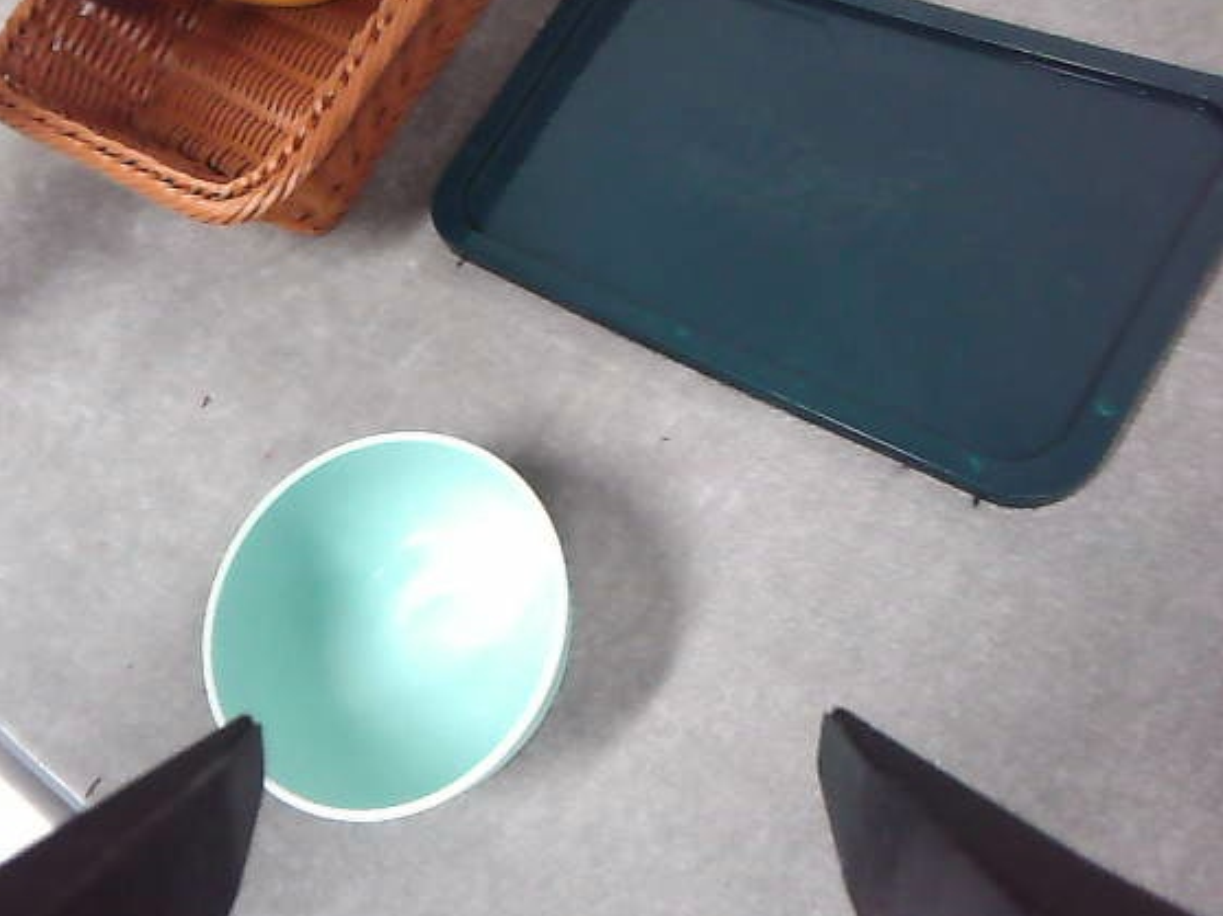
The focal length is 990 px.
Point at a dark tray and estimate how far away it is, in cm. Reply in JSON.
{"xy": [842, 229], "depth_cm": 35.5}
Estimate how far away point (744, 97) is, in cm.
38.5
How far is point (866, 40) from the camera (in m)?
0.377
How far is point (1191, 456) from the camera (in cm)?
29.9
